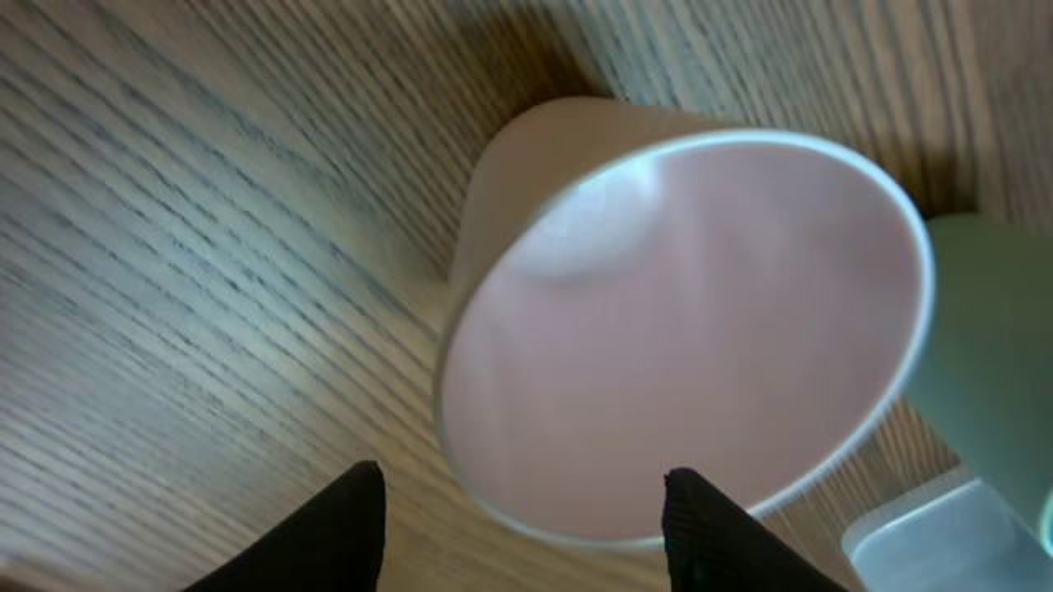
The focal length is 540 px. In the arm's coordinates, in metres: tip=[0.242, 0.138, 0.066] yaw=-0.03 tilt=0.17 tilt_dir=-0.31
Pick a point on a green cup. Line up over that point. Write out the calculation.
Green cup: at (981, 383)
Spot straight below the gripper: (523, 486)
Offset right in the picture ≈ 0.119 m
Offset up in the picture ≈ -0.006 m (measured in the arm's xy plane; from this camera angle, the point appears above the landing spot)
Picture right, in the arm's axes = (cos(yaw), sin(yaw)) = (cos(-0.03), sin(-0.03)) = (1.000, -0.030)
Picture up, in the arm's axes = (-sin(yaw), cos(yaw)) = (0.030, 1.000)
Move = offset right · picture right + offset up · picture up = 0.119 · (1.000, -0.030) + (-0.006) · (0.030, 1.000) = (0.119, -0.010) m
Goal = tip + move = (0.242, 0.138) + (0.119, -0.010) = (0.361, 0.128) m
Length of the move = √(0.119² + (-0.010)²) = 0.119 m
Already lined up (within 0.02 m)? 0.119 ≥ 0.02, so no
